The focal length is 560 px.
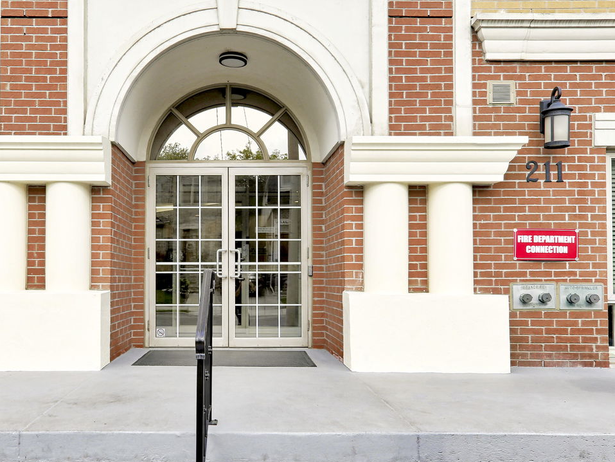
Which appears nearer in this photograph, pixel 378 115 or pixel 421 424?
pixel 421 424

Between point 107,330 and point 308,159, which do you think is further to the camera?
point 308,159

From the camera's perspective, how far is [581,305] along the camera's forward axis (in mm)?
5733

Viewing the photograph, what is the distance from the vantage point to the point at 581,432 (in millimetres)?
3493

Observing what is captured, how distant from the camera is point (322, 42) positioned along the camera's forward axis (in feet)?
18.0

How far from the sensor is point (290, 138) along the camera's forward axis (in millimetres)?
6842

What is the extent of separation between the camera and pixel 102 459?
3.07 m

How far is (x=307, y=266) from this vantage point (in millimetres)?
6628

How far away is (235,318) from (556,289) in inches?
131

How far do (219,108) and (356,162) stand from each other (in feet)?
7.54

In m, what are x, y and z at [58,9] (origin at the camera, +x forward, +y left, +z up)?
(5.19, 2.40, 2.13)

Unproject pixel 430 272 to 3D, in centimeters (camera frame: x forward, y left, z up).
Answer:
(549, -113, -39)

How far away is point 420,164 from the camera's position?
17.6 ft

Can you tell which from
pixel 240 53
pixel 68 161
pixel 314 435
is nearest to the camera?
pixel 314 435

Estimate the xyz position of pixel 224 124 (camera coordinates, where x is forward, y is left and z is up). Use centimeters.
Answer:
(674, 101, 128)

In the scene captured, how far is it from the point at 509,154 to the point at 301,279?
8.50 feet

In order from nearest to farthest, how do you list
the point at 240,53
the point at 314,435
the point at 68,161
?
the point at 314,435 < the point at 68,161 < the point at 240,53

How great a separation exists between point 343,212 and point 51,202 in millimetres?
2770

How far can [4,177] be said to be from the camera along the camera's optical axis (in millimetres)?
4896

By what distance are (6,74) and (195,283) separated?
9.74 ft

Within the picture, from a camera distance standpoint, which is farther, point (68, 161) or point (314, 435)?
point (68, 161)

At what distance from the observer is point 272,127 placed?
22.3 feet

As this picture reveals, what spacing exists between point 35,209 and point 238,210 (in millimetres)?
2310
